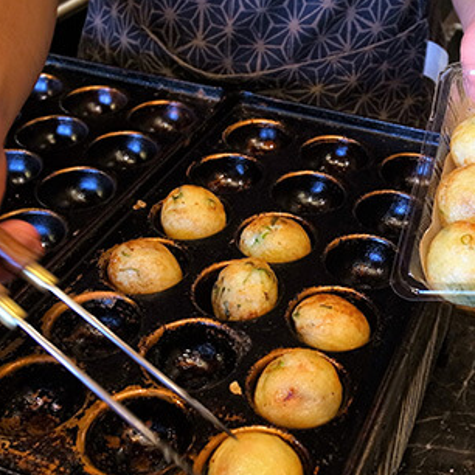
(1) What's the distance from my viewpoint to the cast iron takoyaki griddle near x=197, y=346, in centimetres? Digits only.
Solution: 48.7
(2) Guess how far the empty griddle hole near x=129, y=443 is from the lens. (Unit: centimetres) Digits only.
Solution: 44.9
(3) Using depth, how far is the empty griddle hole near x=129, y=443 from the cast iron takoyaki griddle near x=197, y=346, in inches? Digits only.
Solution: 2.3
